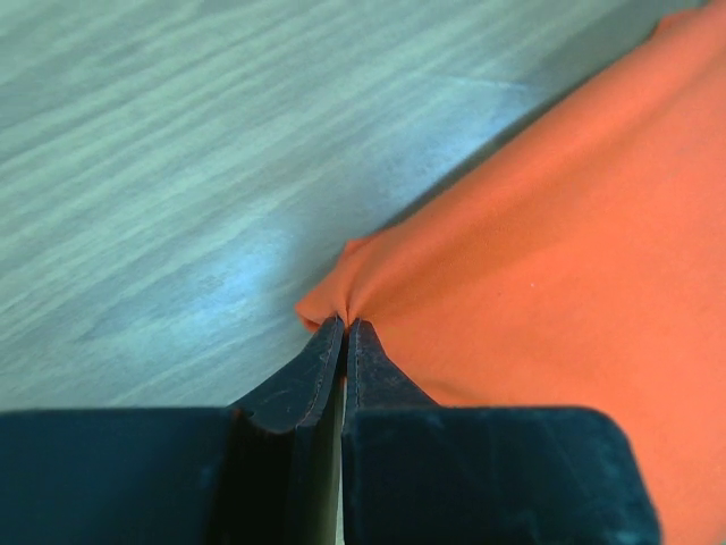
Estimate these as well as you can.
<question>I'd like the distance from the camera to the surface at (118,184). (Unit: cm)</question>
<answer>17.8 centimeters</answer>
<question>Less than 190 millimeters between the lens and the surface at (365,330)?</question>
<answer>yes</answer>
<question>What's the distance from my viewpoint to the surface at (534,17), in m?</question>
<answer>0.188 meters</answer>
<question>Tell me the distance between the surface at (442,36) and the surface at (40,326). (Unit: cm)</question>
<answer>20.5 centimeters</answer>
